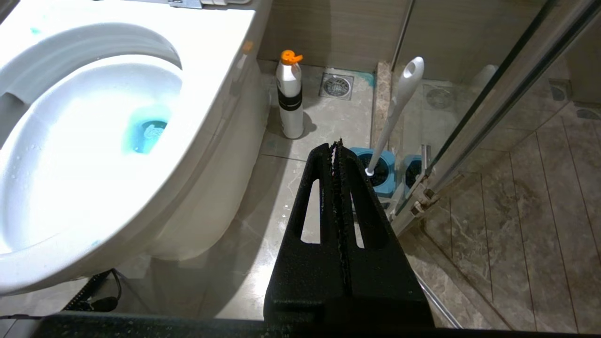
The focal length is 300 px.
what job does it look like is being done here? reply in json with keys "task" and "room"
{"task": "cleaning the toilet", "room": "bathroom"}

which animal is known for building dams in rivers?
beavers are known for building dams.

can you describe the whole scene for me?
it's a bathroom seen from above, with an open white toilet on the left and a glass panel on the right. a white bottle with an orange cap stands on the tiled floor near a drain, and a long white handle sticks up from a blue holder. a black gripper reaches in from the bottom of the frame.

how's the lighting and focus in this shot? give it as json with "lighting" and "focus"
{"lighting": "indoor light, bright on the left and dimmer on the right", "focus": "mostly clear, a little soft"}

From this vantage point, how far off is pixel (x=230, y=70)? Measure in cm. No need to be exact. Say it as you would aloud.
Forty-four centimetres.

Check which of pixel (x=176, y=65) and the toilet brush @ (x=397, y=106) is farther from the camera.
Pixel (x=176, y=65).

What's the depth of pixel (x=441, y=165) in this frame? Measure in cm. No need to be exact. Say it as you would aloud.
Thirty-eight centimetres.

